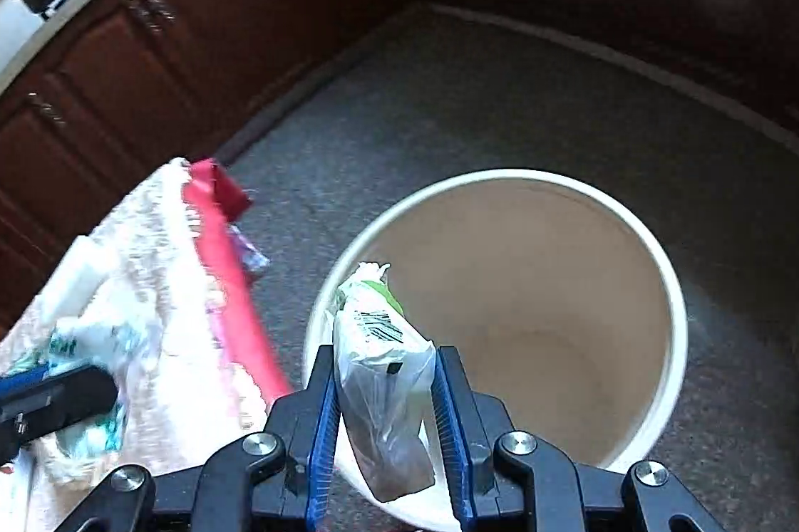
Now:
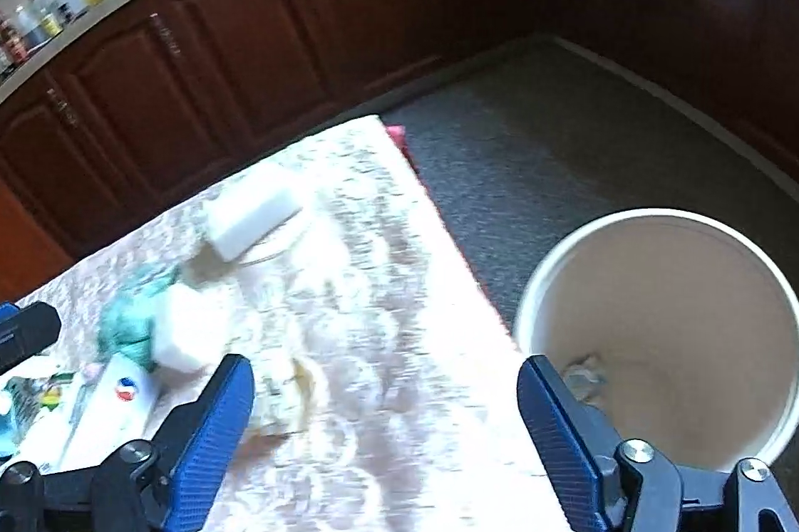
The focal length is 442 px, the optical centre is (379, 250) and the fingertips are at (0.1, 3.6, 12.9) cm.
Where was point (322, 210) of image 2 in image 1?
[122, 271]
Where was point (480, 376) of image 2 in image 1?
[194, 423]
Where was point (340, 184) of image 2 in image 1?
[133, 244]
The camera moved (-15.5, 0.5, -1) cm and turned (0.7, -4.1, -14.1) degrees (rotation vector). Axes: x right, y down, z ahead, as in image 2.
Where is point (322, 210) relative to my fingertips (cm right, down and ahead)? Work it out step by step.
Match in image 1: (122, 271)
Lens distortion: too large to triangulate
Depth ≈ 36.9 cm
Right of the camera = (x - centre x) * depth / focal length = (322 - 379) * 36.9 / 442 = -4.8 cm
Down from the camera = (y - centre y) * depth / focal length = (210 - 250) * 36.9 / 442 = -3.3 cm
From the fingertips = (right, down, depth) - fingertips = (-4.8, -3.3, 36.9) - (0.1, 3.6, 12.9) = (-4.9, -6.9, 24.0) cm
Between the fingers? no
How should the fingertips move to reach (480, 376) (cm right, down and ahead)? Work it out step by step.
Match in image 1: (194, 423)
Lens distortion: too large to triangulate
Depth ≈ 20.7 cm
Right of the camera ≈ 5.0 cm
Down from the camera ≈ 6.2 cm
From the fingertips = (right, down, depth) - fingertips = (5.0, 6.2, 20.7) - (0.1, 3.6, 12.9) = (4.9, 2.6, 7.8) cm
Between the fingers? no
